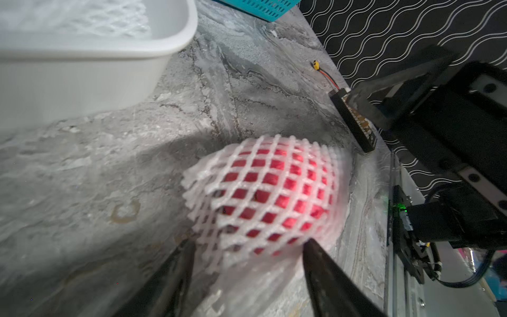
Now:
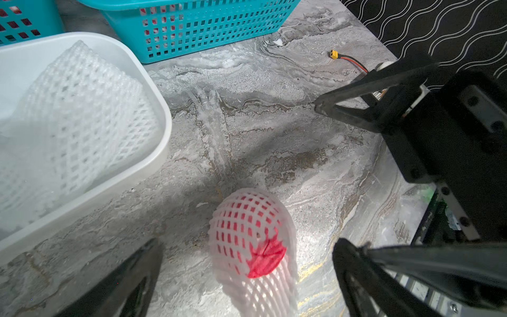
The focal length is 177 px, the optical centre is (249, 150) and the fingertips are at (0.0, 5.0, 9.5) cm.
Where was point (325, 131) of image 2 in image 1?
[318, 127]
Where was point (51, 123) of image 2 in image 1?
out of view
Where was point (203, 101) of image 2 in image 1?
[202, 48]
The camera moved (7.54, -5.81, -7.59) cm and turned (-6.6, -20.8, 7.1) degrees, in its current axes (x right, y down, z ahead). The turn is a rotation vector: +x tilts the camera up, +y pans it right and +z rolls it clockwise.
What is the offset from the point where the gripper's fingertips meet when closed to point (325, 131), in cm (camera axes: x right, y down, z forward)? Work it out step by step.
Same point in image 1: (318, 127)
Lens distortion: small
Without the rotation = (318, 127) rotated by (6.6, 20.8, -7.1) degrees = (406, 81)
Shift in x = 406 − 325 = 81 px
Pixels from centre = 406 − 249 = 157 px
Depth = (focal length × move right − pixels from centre × move ahead) ÷ shift = (177 × 7.54 − 157 × (-7.59)) ÷ 81 = (1334.58 − (-1191.63)) ÷ 81 = 2526.21 ÷ 81 = 31.2 cm
Right of the camera ≈ 13.4 cm
Down from the camera ≈ -3.0 cm
Offset = (right, down, depth) − fingertips = (13.4, -3.0, 31.2) − (0.0, 5.0, 9.5) = (13.4, -8.0, 21.7) cm
Between the fingers? no
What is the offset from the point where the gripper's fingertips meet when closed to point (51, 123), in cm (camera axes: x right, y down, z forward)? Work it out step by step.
Same point in image 1: out of view, so can't triangulate
Depth by eye ≈ 15.0 cm
Right of the camera ≈ -16.9 cm
Down from the camera ≈ -2.1 cm
Offset = (right, down, depth) − fingertips = (-16.9, -2.1, 15.0) − (0.0, 5.0, 9.5) = (-16.9, -7.1, 5.5) cm
Between the fingers? no
